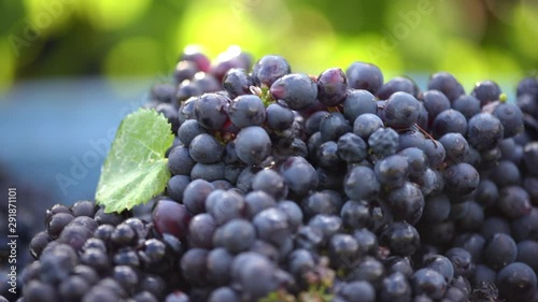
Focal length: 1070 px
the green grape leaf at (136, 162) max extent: 0.04 meters
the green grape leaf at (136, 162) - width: 0.03 meters
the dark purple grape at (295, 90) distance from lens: 0.39 meters
